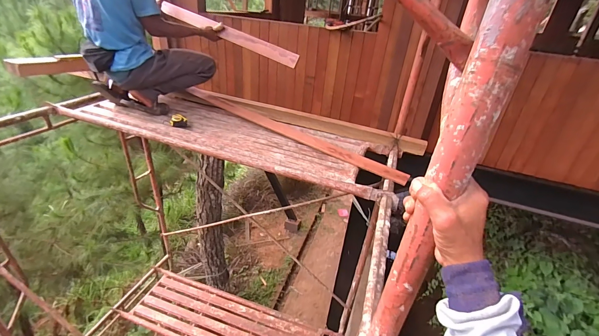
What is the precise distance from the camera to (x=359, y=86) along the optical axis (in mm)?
1818

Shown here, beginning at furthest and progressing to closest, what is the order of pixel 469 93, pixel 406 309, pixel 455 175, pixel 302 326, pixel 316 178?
pixel 302 326
pixel 316 178
pixel 406 309
pixel 455 175
pixel 469 93

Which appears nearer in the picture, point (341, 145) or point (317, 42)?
point (341, 145)

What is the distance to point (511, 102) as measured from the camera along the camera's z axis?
1.629 m

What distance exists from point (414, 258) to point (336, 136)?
1.285m

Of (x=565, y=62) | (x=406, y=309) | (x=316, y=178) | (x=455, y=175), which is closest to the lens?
(x=455, y=175)

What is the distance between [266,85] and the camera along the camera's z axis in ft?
6.714

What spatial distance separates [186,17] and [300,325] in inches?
94.45

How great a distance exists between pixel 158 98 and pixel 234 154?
2.226 ft

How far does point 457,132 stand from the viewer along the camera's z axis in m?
0.285

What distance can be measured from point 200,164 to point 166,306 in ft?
4.028

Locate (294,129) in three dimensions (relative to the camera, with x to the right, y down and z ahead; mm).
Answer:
(-29, -209, 1556)

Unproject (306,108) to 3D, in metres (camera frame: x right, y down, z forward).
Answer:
(0.046, -0.412, 2.006)

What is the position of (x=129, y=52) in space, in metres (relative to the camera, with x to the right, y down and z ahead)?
(-0.816, -0.554, 1.389)

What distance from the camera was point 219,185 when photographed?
274.9 centimetres

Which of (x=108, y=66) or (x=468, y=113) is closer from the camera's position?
(x=468, y=113)

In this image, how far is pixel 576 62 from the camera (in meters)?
1.388

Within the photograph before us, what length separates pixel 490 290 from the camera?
28.8cm

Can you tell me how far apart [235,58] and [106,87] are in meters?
0.828

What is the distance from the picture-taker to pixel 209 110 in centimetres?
174.9

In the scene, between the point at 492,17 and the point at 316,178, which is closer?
the point at 492,17

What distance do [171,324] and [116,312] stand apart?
0.438 meters

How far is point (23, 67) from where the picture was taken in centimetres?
162.5
